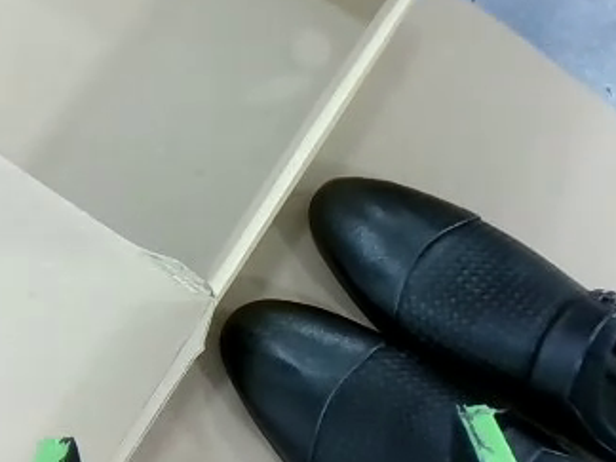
Prompt: Distance of point (586, 415) from the lens, in meters? Return JSON.
Response: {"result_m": 0.311}

Prompt: Distance of point (158, 27) from the lens, in meters? Return JSON.
Response: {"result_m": 0.398}

Prompt: Distance of point (137, 299) from the lens, in meters? Return JSON.
Response: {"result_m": 0.255}

Prompt: Distance of point (578, 385) from the lens, in meters? Return JSON.
Response: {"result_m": 0.307}

Prompt: Distance of point (96, 390) from the lens, in meters? Return JSON.
Response: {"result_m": 0.265}

